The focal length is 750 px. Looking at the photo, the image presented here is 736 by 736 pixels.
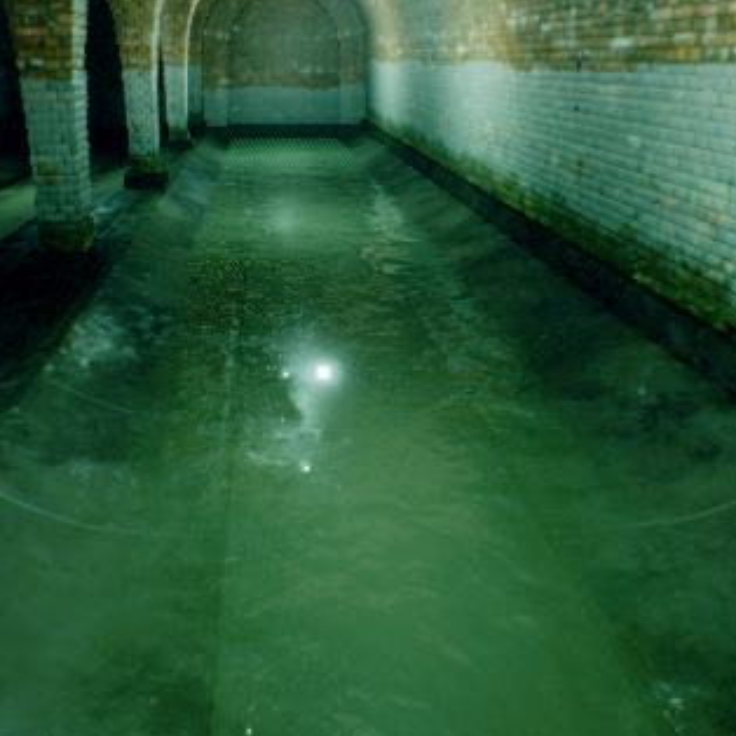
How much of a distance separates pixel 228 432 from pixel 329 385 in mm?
1217

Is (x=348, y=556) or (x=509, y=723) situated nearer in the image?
(x=509, y=723)

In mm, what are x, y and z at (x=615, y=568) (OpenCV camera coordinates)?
(1103, 885, 3850)

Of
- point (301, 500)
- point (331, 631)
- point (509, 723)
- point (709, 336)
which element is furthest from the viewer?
point (709, 336)

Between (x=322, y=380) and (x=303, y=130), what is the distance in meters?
16.5

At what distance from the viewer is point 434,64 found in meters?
12.1

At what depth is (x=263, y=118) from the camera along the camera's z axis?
2060cm

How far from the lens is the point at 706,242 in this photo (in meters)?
5.21

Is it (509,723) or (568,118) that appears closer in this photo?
(509,723)

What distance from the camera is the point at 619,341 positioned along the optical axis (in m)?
5.81

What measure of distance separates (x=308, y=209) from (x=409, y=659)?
31.7 ft

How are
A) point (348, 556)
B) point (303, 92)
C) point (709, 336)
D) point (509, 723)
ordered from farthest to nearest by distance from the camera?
point (303, 92) → point (709, 336) → point (348, 556) → point (509, 723)

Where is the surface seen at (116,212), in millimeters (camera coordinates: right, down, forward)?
(-3394, -2100, 9492)

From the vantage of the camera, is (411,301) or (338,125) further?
(338,125)

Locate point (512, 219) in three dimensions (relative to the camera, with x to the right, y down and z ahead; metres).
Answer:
(1.57, -1.73, 8.62)

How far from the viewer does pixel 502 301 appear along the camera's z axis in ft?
23.6

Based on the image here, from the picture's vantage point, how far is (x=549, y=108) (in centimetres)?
757

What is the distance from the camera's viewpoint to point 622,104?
241 inches

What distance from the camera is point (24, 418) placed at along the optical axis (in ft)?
13.8

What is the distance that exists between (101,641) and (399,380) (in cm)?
334

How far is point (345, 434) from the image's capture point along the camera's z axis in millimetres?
5172

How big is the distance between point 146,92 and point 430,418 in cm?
788

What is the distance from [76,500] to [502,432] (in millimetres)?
2642
